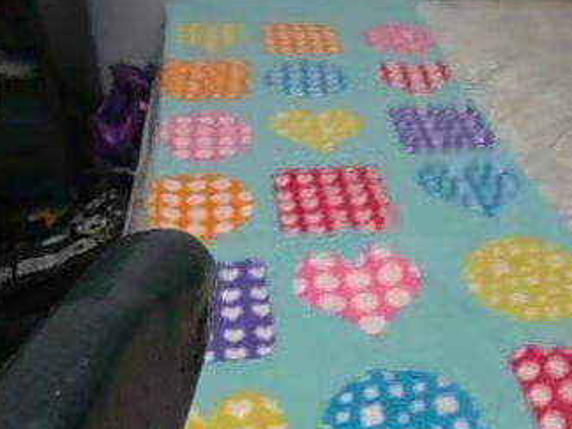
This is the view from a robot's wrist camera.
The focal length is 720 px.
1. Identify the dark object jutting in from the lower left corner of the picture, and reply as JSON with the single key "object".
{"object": "gripper finger"}
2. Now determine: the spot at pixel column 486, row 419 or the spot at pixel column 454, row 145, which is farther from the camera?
As for the spot at pixel column 486, row 419 and the spot at pixel column 454, row 145, the farther away is the spot at pixel column 454, row 145.
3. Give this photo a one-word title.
Patchwork
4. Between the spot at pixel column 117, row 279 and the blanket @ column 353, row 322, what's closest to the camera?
Weighing the spot at pixel column 117, row 279 against the blanket @ column 353, row 322 for camera distance, the nearer is the spot at pixel column 117, row 279.
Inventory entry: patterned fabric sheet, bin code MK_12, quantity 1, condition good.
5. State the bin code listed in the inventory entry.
MK_12
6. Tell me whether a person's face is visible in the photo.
No, none is visible.
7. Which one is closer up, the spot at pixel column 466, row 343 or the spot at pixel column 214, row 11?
Depth-wise, of the spot at pixel column 466, row 343 and the spot at pixel column 214, row 11, the nearer is the spot at pixel column 466, row 343.
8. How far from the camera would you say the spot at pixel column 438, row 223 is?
The spot at pixel column 438, row 223 appears at a camera distance of 79.3 centimeters.
